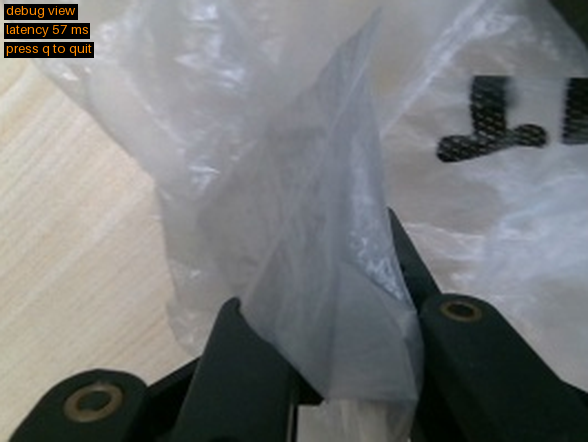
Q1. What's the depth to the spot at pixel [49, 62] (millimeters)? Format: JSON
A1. {"estimate_mm": 116}

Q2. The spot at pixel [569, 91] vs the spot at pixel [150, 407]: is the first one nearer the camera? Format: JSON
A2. {"estimate": false}

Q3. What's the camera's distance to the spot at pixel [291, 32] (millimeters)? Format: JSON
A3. {"estimate_mm": 99}

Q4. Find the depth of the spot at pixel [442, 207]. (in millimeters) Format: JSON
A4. {"estimate_mm": 97}

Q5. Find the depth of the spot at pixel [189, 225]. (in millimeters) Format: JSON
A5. {"estimate_mm": 103}

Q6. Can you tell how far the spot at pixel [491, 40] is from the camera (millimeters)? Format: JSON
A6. {"estimate_mm": 93}

